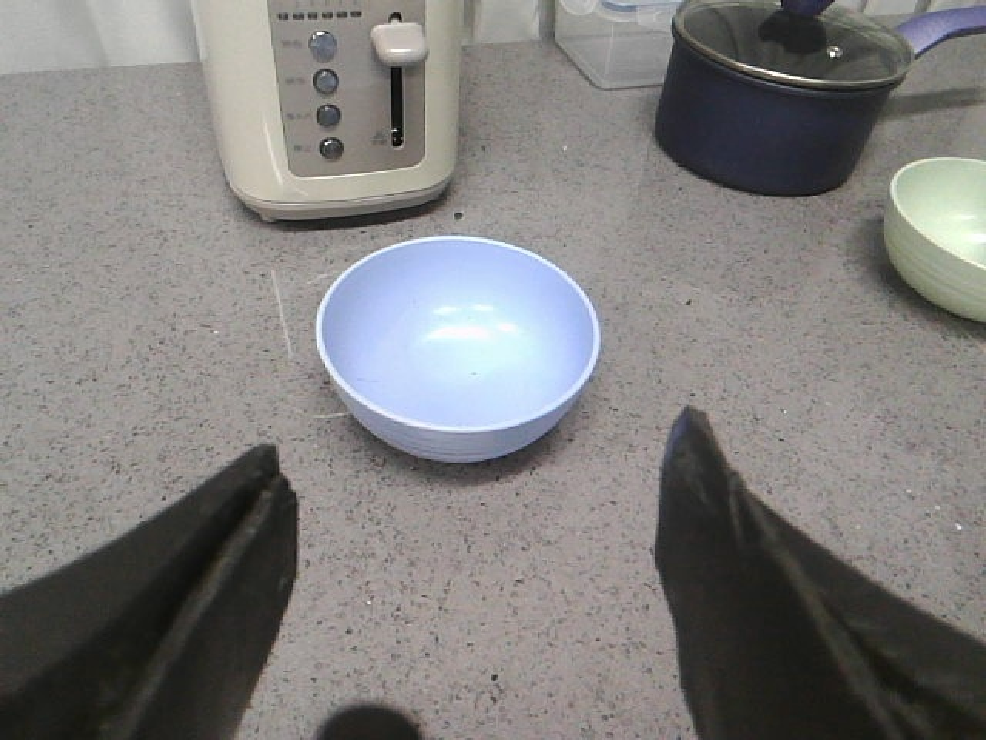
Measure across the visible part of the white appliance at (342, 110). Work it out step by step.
True span ≈ 14.5 cm
Edge pixels: (211, 110), (458, 110)
Span in the image = 458 - 211 = 247 px
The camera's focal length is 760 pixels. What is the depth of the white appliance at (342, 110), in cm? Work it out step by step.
Distance from the camera = focal length × true span / span in the image = 760 × 14.5 / 247 = 44.6 cm
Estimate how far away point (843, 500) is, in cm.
36.7
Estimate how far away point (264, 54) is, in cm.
40.5
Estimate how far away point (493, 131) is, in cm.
60.5
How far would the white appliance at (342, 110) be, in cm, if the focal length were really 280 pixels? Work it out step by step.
Distance from the camera = focal length × true span / span in the image = 280 × 14.5 / 247 = 16.4 cm
